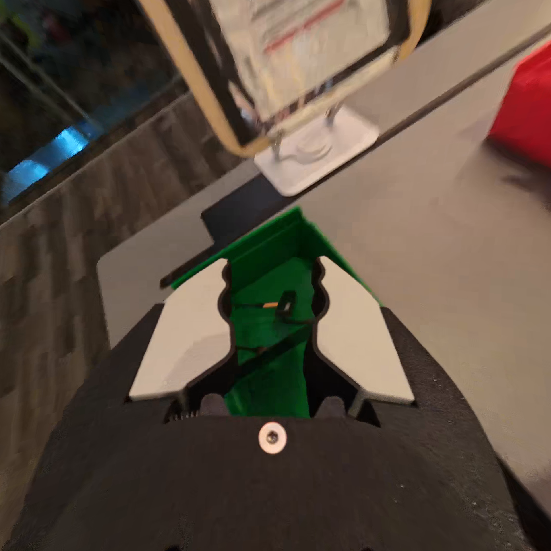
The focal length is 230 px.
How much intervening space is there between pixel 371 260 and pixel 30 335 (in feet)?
7.330

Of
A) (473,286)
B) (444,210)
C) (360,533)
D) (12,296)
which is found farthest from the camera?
(12,296)

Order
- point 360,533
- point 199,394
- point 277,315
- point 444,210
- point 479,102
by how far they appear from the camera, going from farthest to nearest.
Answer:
point 479,102 → point 444,210 → point 277,315 → point 199,394 → point 360,533

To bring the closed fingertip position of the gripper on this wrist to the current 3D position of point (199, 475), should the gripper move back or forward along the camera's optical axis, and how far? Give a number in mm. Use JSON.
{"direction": "back", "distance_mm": 100}

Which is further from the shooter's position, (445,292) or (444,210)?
(444,210)

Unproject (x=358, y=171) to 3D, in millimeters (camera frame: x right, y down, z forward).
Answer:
(157, -196, 436)

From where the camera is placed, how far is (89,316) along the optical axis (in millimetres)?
1482

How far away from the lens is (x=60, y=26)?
345.6 centimetres

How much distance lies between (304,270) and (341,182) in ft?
0.627

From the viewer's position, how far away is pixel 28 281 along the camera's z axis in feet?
5.961

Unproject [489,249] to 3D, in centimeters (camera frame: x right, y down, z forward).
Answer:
(30.0, -3.6, 32.4)

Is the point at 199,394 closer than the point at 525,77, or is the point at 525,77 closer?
the point at 199,394

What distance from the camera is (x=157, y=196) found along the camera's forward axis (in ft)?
5.738

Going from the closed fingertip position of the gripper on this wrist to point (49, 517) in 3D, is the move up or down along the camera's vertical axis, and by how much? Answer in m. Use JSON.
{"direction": "down", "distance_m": 0.052}

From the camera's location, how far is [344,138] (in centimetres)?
47.3

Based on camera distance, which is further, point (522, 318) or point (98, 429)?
point (522, 318)

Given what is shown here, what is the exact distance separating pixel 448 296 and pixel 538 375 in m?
0.117

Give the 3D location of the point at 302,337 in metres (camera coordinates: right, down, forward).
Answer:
(0.038, 0.084, 0.316)

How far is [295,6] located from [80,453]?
421 mm

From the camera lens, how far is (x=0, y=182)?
104.12 inches

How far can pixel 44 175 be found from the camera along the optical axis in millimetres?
2361

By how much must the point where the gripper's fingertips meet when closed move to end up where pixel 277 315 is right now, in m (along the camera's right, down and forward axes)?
(0.004, 0.057, 0.133)

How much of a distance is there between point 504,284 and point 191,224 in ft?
1.758

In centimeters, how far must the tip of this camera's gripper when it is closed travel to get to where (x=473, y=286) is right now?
31.8

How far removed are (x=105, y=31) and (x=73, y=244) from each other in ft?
12.958

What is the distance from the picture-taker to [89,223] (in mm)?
1870

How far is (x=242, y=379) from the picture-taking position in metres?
0.345
